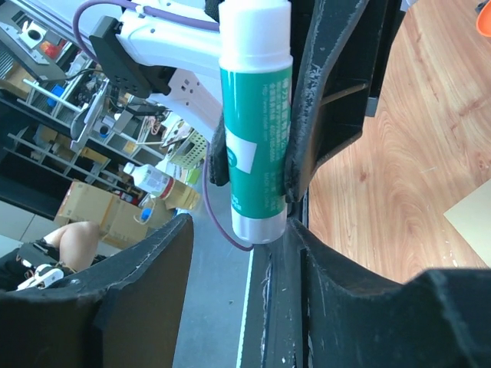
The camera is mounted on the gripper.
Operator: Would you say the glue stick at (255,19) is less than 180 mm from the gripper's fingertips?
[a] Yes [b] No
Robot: a
